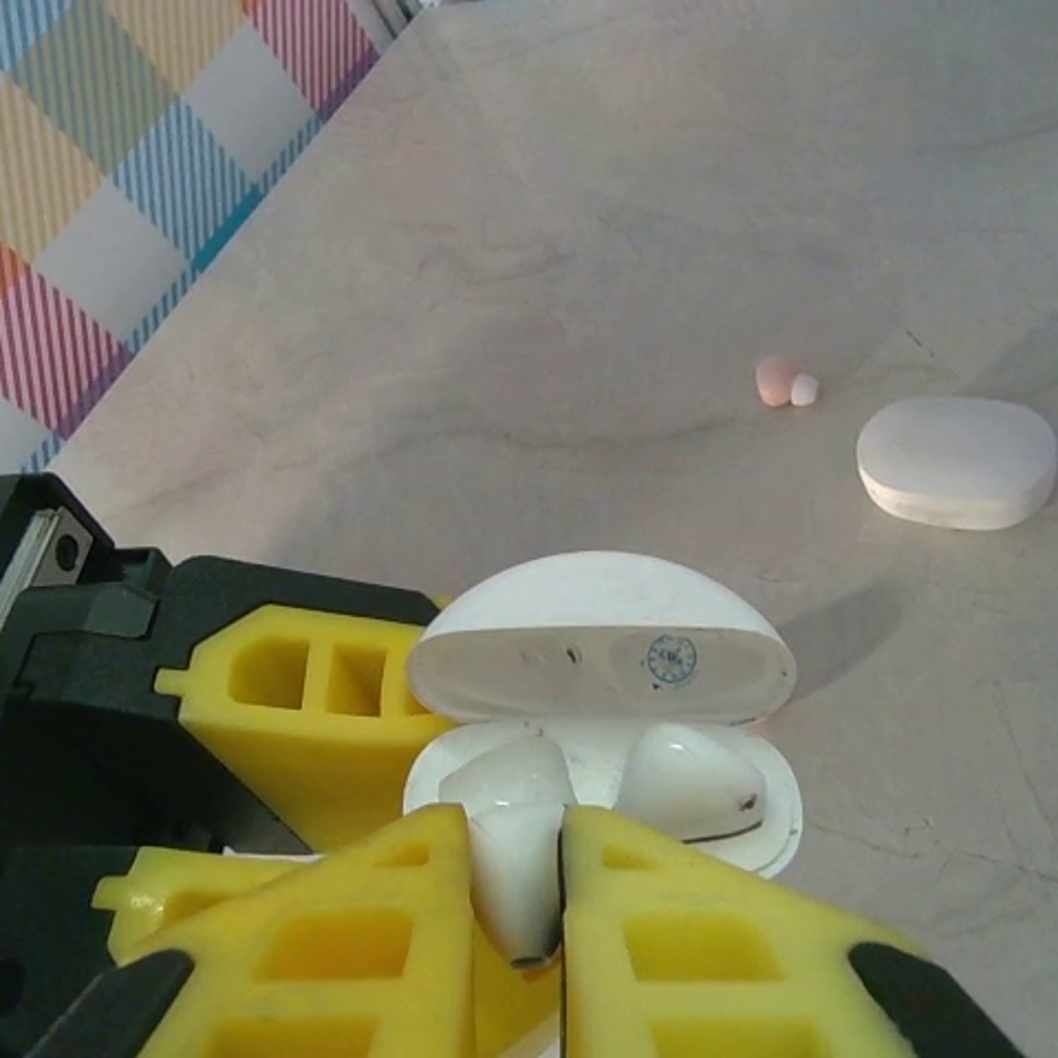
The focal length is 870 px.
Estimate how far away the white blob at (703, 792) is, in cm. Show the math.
True size ≈ 1.6 cm
Endpoints: (629, 757), (760, 819)
Size in pixels = √((760 - 629)² + (819 - 757)²) = 145 px
Distance = focal length × true size / size in pixels = 870 × 1.6 / 145 = 9.6 cm
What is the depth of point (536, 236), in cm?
48.3
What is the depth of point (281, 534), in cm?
45.5
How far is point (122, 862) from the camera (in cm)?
9.8
